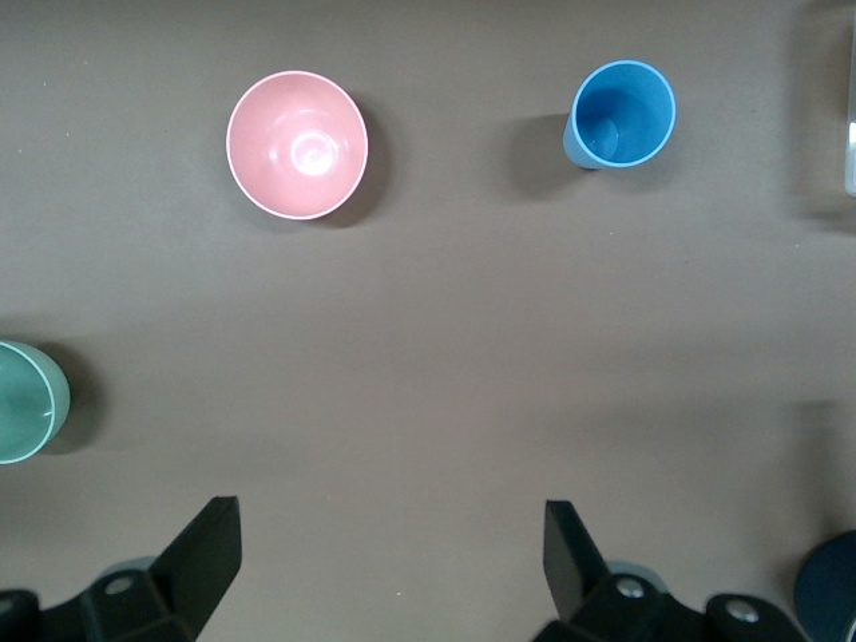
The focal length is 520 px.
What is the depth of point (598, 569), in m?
0.114
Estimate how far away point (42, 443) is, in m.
0.540
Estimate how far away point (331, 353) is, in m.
0.570
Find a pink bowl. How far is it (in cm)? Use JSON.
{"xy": [296, 137], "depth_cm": 53.2}
